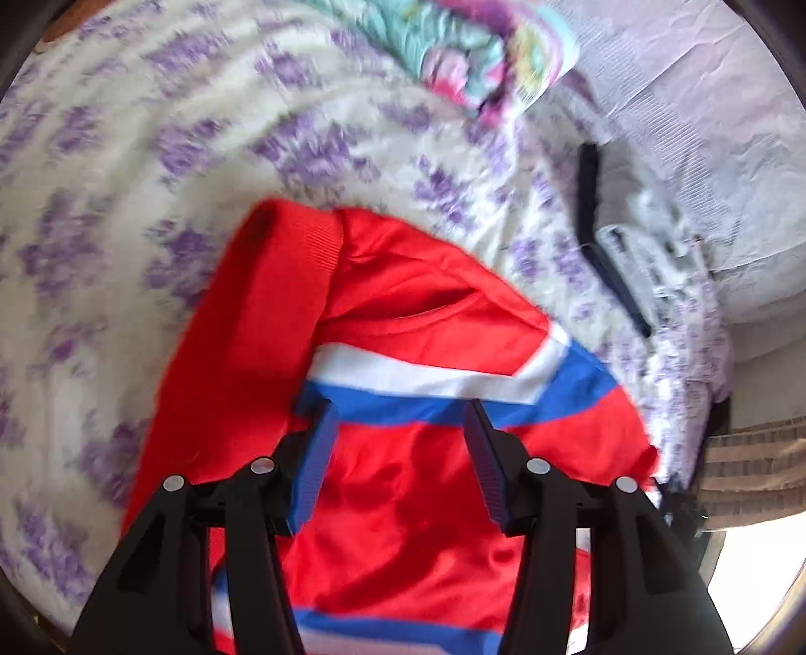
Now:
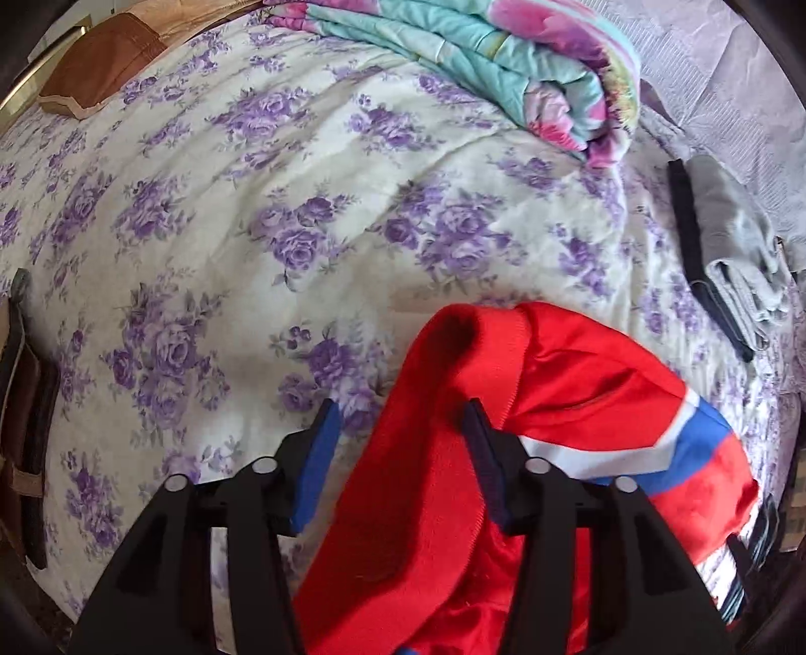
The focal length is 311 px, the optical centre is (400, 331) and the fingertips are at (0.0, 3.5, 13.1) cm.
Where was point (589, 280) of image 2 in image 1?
[446, 209]
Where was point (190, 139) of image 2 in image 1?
[122, 71]
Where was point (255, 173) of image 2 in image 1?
[165, 100]
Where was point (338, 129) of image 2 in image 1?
[242, 68]
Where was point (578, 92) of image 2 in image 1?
[479, 56]
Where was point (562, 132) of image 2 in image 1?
[454, 89]
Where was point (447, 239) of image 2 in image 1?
[306, 156]
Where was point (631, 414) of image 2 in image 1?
[477, 337]
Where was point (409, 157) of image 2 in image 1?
[296, 93]
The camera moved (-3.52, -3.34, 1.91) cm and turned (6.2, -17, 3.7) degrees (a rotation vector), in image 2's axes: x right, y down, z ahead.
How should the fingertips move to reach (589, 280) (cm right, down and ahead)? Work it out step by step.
Same point in image 1: (446, 209)
Lens distortion: too large to triangulate
Estimated depth ≈ 16.7 cm
Right of the camera ≈ 11.9 cm
Down from the camera ≈ -3.2 cm
Offset = (right, down, depth) - fingertips = (11.9, -3.2, 16.7) - (0.0, 3.5, 13.1) = (11.9, -6.7, 3.6) cm
Between the fingers? no
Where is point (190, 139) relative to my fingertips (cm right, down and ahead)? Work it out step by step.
Same point in image 1: (122, 71)
Lens distortion: too large to triangulate
Estimated depth ≈ 13.7 cm
Right of the camera ≈ -13.6 cm
Down from the camera ≈ -12.4 cm
Offset = (right, down, depth) - fingertips = (-13.6, -12.4, 13.7) - (0.0, 3.5, 13.1) = (-13.6, -15.9, 0.6) cm
Between the fingers? no
